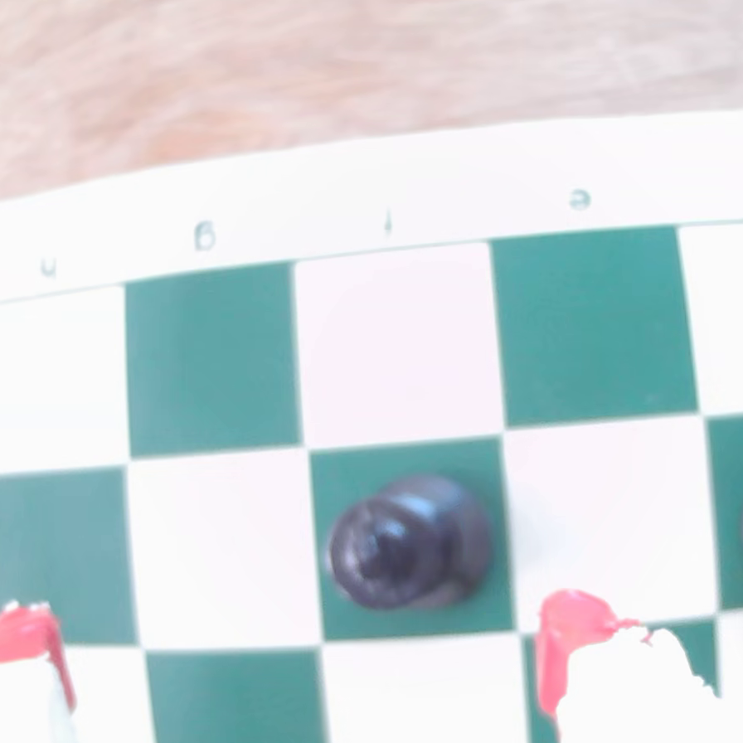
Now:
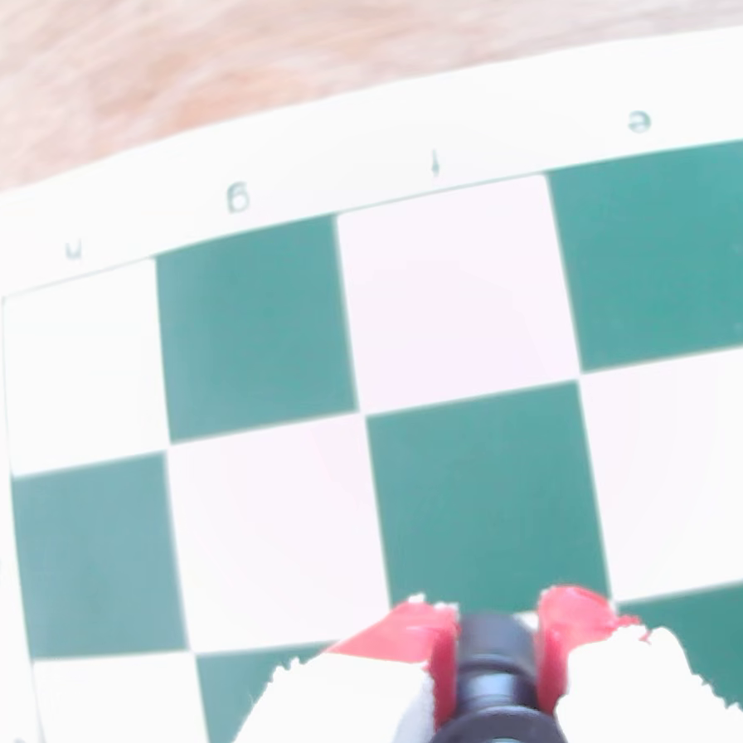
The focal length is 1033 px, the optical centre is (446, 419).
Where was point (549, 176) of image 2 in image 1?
[492, 244]
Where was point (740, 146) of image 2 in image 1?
[671, 230]
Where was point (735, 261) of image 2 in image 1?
[655, 339]
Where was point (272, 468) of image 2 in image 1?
[222, 491]
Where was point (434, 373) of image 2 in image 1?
[374, 418]
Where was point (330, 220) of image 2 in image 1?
[288, 267]
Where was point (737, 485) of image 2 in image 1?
[636, 540]
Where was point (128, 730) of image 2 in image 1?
[81, 713]
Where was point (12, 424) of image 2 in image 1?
out of view
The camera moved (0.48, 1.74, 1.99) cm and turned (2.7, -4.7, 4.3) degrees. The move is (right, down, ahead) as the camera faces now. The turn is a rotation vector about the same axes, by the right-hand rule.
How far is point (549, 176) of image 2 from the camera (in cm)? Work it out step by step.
Match in image 1: (492, 244)
Lens distortion: too large to triangulate
Estimated depth ~ 17.8 cm
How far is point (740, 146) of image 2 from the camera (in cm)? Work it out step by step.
Match in image 1: (671, 230)
Lens distortion: too large to triangulate
Estimated depth ~ 17.2 cm
